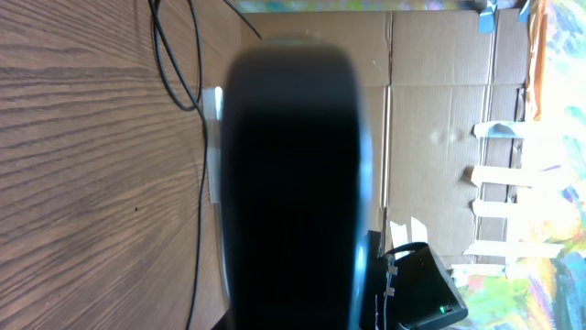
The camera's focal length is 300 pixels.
Q1. From where the camera stands, is the surface at (x=523, y=73) or the surface at (x=80, y=104) closer?
[A] the surface at (x=80, y=104)
[B] the surface at (x=523, y=73)
A1. [A]

Q2. Tell me how far into the scene the surface at (x=467, y=195) sits, measured from the camera.
[A] 582 mm
[B] 343 mm
[C] 203 mm
[D] 986 mm
A2. [D]

Q3. From the camera's point of view, how much farther is the surface at (x=451, y=23) than the surface at (x=176, y=210)?
[A] 1099 mm
[B] 500 mm
A3. [B]

Q4. Which is closer: the surface at (x=138, y=281), the surface at (x=538, y=214)?
[A] the surface at (x=138, y=281)
[B] the surface at (x=538, y=214)
A4. [A]

Q5. What's the straight distance from the surface at (x=523, y=73) over to the surface at (x=538, y=214)?
[A] 473 mm
[B] 265 mm
A5. [A]

